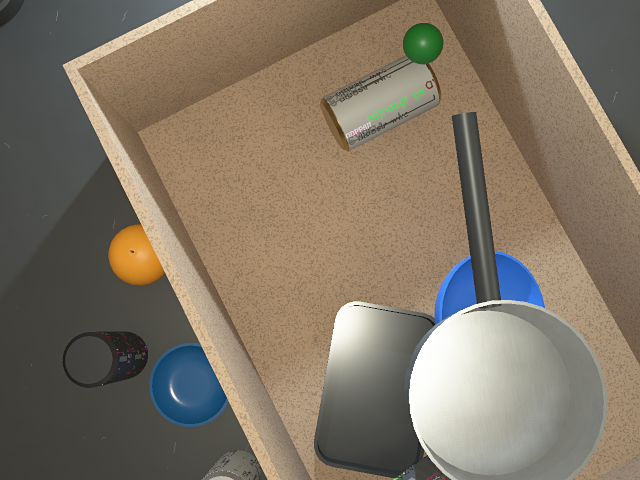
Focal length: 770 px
Judging by depth only, is pixel 565,106 nearer to the viewer than the can @ 380,102? (yes/no)
=> Yes
Work out how far the ball @ 423,43 is from the tray @ 369,390. (in centimetres) Roughly is fine. Just the number.
=> 38
How much is the distance from pixel 565,106 to the can @ 380,102? (in centimetres) Roughly is fine. Just the number.
=> 20
Estimate the distance from the camera to pixel 541,269. (in centimetres) Roughly is fine. Just the number.
=> 87
What's the range from the camera to the tray @ 369,390? (in centimetres) Roughly is fine. Just the number.
=> 85
What is the depth value of the ball @ 423,43? (in centimetres) Roughly is fine. Just the number.
=> 80
